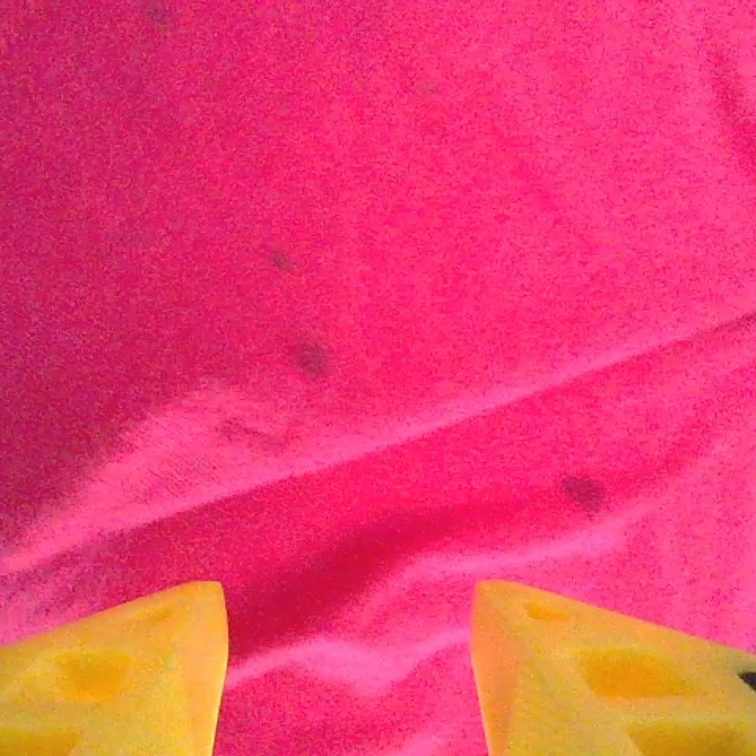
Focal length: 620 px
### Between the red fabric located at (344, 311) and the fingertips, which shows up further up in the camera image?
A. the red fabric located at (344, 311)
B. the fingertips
A

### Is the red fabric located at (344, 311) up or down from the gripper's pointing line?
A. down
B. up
B

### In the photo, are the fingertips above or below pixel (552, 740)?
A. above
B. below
A

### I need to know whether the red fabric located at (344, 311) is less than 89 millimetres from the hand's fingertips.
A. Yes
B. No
A

